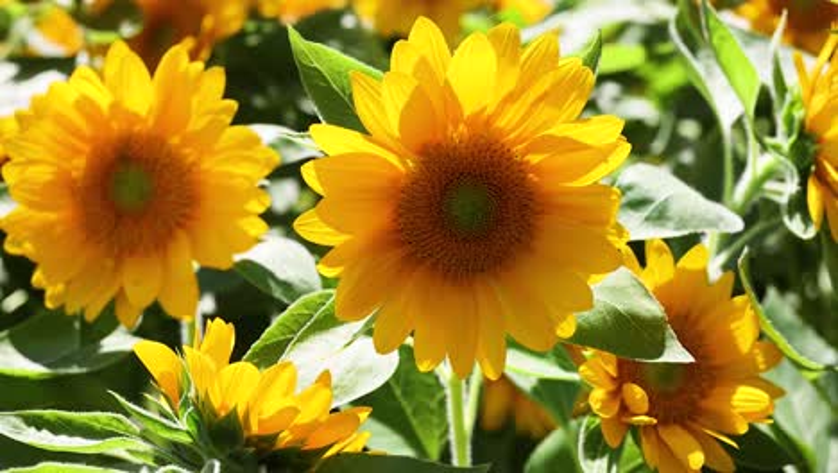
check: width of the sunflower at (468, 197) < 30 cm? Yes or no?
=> Yes
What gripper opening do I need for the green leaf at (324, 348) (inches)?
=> My estimate is 2.2 in.
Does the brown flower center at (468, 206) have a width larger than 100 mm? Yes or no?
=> No
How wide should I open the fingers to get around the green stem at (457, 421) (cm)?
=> Around 0.7 cm across.
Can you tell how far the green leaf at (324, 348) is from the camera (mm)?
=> The depth is 918 mm.
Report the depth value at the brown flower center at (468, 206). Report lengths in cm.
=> 95.2 cm.
